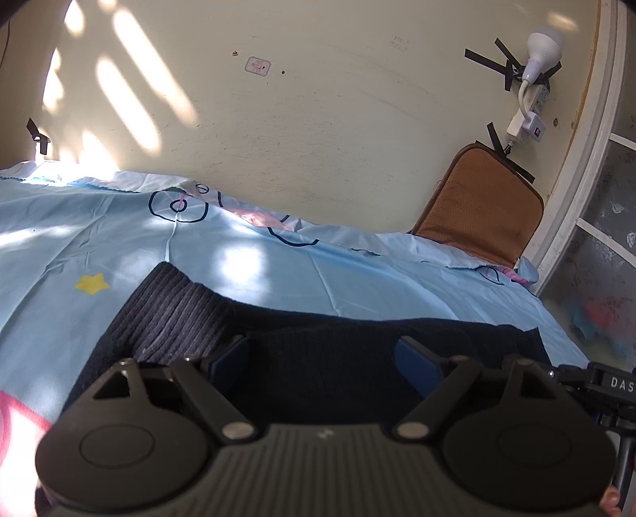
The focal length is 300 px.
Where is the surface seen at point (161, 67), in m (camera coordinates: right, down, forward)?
(-0.237, -0.298, 0.303)

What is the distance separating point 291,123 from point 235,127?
3.26 inches

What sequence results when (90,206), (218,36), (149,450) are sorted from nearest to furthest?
(149,450), (90,206), (218,36)

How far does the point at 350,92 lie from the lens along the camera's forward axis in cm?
39.5

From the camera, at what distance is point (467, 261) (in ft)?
1.744

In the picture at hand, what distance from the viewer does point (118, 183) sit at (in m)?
0.331

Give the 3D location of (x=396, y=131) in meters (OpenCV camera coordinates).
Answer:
(0.117, -0.235, 0.443)

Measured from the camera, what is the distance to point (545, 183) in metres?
0.580

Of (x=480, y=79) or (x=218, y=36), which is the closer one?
(x=218, y=36)

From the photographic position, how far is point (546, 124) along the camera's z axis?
1.617 feet

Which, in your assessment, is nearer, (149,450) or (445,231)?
(149,450)

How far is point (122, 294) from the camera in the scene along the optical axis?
18.1cm

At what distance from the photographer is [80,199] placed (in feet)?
0.785

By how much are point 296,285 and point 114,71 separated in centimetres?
42.4

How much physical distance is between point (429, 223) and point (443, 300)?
204 millimetres

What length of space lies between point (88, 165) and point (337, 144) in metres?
0.411

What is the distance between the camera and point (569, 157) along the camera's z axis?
1.787 feet

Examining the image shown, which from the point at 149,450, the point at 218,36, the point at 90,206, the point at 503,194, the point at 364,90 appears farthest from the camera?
the point at 503,194

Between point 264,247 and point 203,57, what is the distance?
298mm

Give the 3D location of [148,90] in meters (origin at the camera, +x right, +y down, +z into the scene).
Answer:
(-0.259, -0.268, 0.316)

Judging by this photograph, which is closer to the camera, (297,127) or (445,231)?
(297,127)

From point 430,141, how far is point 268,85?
0.288 metres

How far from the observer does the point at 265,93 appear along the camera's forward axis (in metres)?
0.370
